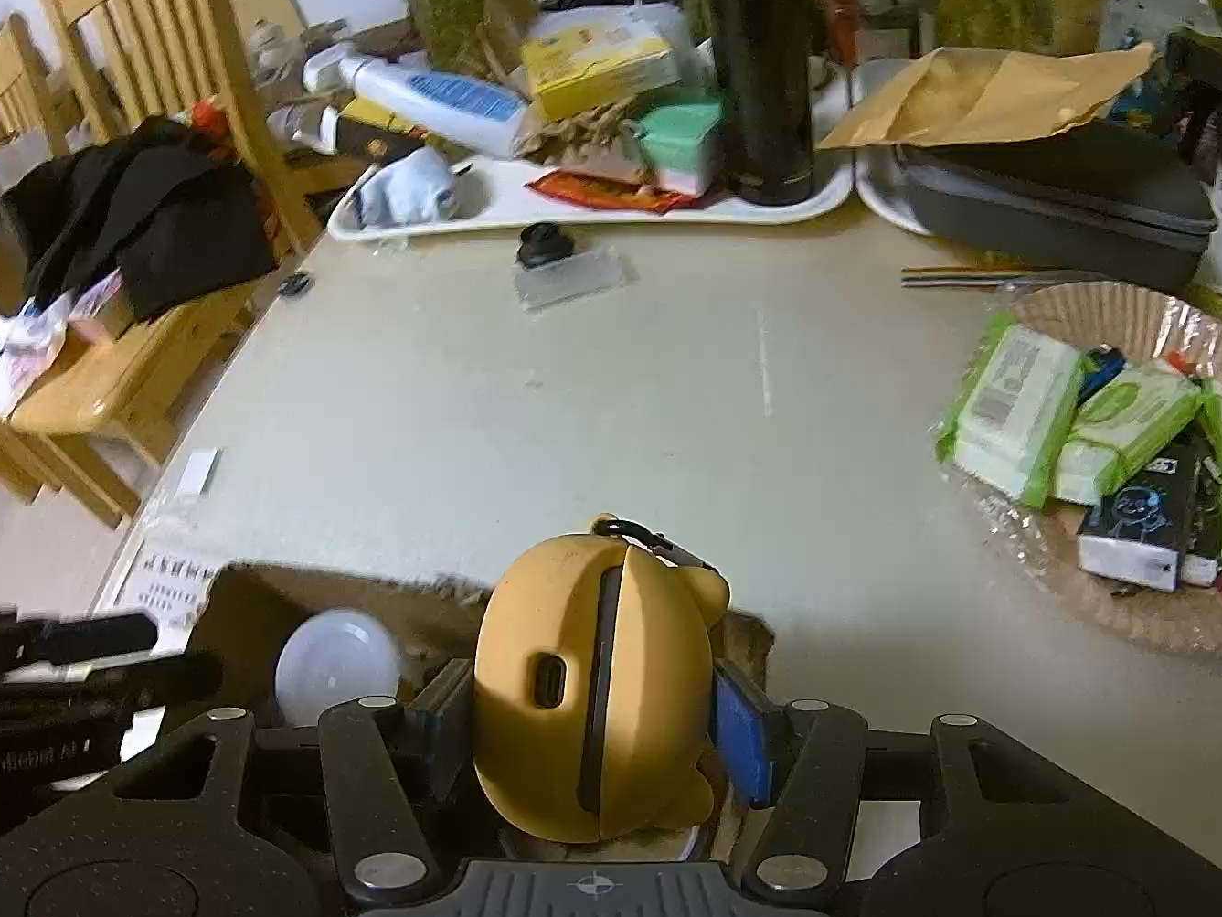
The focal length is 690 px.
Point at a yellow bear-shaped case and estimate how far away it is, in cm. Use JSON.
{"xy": [593, 662], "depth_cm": 11.7}
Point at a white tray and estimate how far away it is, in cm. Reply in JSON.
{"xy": [497, 196], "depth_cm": 50.9}
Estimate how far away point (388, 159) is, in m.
0.542
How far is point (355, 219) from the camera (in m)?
0.522
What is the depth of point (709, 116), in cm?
41.1
